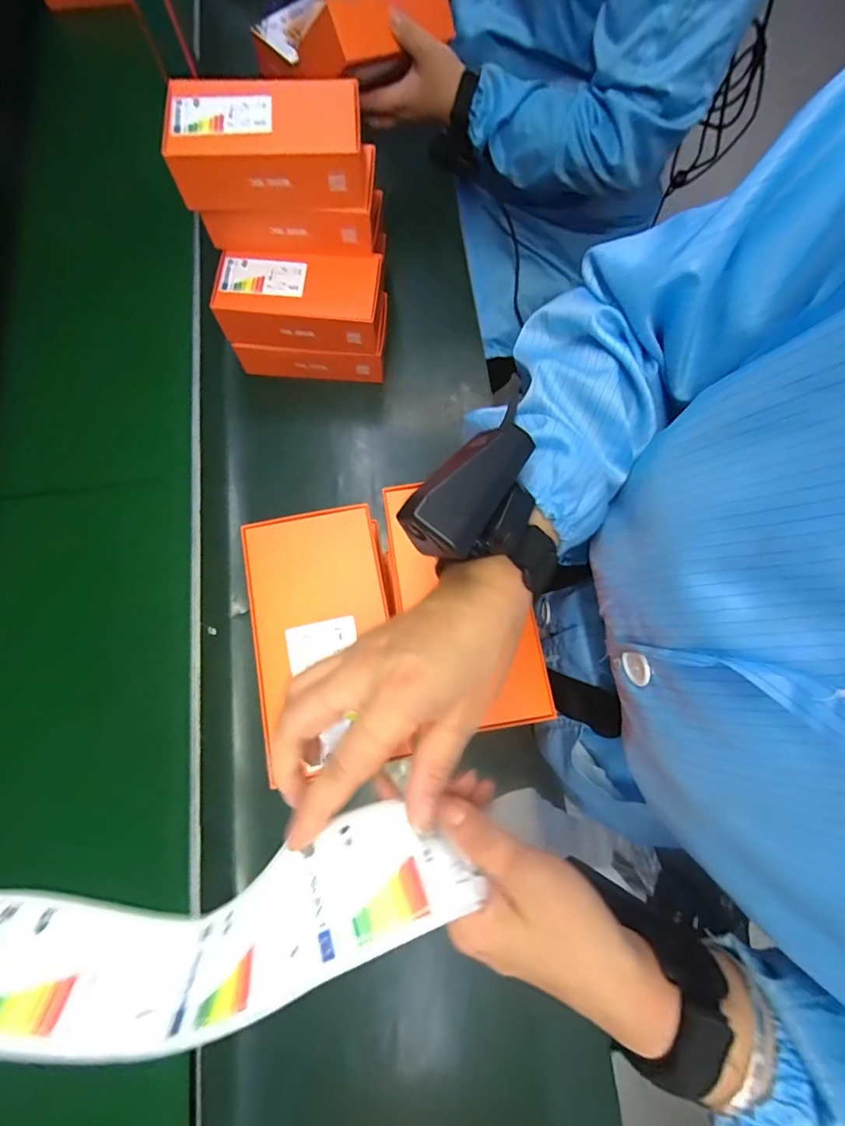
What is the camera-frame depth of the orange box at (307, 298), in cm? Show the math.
Edges: (209, 303), (379, 303)
Actual size across the line of sight ≈ 20.6 cm
Size in pixels = 379 - 209 = 170 px
Focal length ≈ 480 px
Distance from the camera = focal length * actual size / size in pixels = 480 * 20.6 / 170 = 58.2 cm
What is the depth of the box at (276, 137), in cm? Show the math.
Edges: (161, 145), (362, 145)
Actual size across the line of sight ≈ 20.6 cm
Size in pixels = 362 - 161 = 201 px
Distance from the camera = focal length * actual size / size in pixels = 480 * 20.6 / 201 = 49.2 cm
